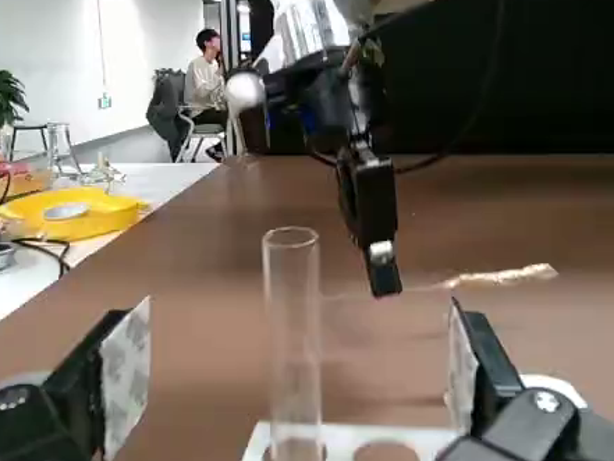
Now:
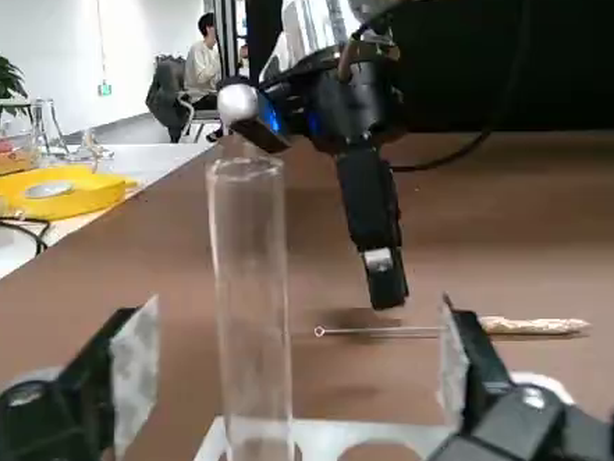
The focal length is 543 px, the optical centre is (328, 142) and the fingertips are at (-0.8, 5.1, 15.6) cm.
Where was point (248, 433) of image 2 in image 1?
[288, 432]
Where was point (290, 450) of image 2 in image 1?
[318, 449]
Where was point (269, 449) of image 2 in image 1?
[303, 447]
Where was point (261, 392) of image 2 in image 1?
[303, 396]
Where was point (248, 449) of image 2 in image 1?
[289, 446]
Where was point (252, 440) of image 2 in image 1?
[292, 439]
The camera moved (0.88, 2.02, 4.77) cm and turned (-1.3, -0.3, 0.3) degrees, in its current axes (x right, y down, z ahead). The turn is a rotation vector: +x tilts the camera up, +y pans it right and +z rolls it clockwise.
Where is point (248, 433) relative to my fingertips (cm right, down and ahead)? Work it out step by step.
In image 1: (288, 432)
Lens distortion: small
Corrected for the turn = (288, 432) rotated by (1.3, 0.3, -0.3) degrees = (293, 416)
Disparity in x = 293 - 248 = 45 px
Pixels from centre = 293 - 328 = -35 px
Depth = (focal length × move right - pixels from centre × move ahead) / disparity = (543 × 0.88 - (-35) × 4.77) / 45 = (477.84 - (-166.95)) / 45 = 644.79 / 45 = 14.3 cm
Right of the camera = (x - centre x) × depth / focal length = (248 - 328) × 14.3 / 543 = -2.1 cm
Down from the camera = (y - centre y) × depth / focal length = (433 - 142) × 14.3 / 543 = 7.7 cm
Offset = (right, down, depth) - fingertips = (-2.1, 7.7, 14.3) - (-0.8, 5.1, 15.6) = (-1.3, 2.6, -1.3) cm
Between the fingers? no
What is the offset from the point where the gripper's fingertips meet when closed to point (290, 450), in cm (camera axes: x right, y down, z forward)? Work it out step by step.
In image 1: (318, 449)
Lens distortion: small
Corrected for the turn = (318, 449) rotated by (1.3, 0.3, -0.3) degrees = (323, 433)
Disparity in x = 323 - 290 = 33 px
Pixels from centre = 323 - 328 = -5 px
Depth = (focal length × move right - pixels from centre × move ahead) / disparity = (543 × 0.88 - (-5) × 4.77) / 33 = (477.84 - (-23.85)) / 33 = 501.69 / 33 = 15.2 cm
Right of the camera = (x - centre x) × depth / focal length = (290 - 328) × 15.2 / 543 = -1.1 cm
Down from the camera = (y - centre y) × depth / focal length = (450 - 142) × 15.2 / 543 = 8.6 cm
Offset = (right, down, depth) - fingertips = (-1.1, 8.6, 15.2) - (-0.8, 5.1, 15.6) = (-0.3, 3.5, -0.4) cm
Between the fingers? no
